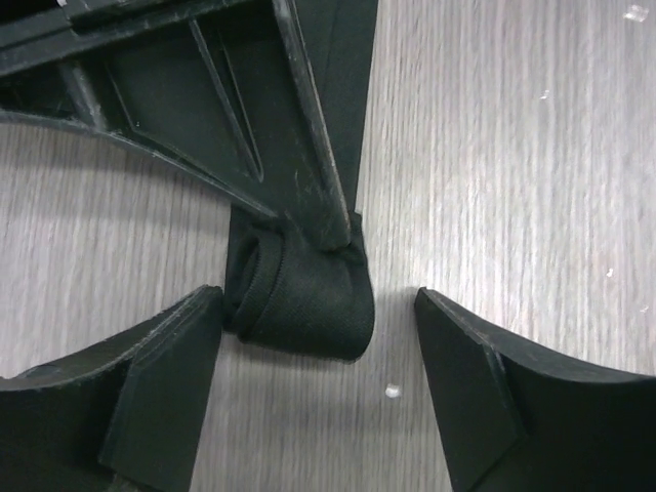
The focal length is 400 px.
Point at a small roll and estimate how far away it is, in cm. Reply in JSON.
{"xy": [297, 299], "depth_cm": 12.8}
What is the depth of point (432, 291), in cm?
14.0
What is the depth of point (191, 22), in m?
0.097
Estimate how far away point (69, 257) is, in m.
0.157
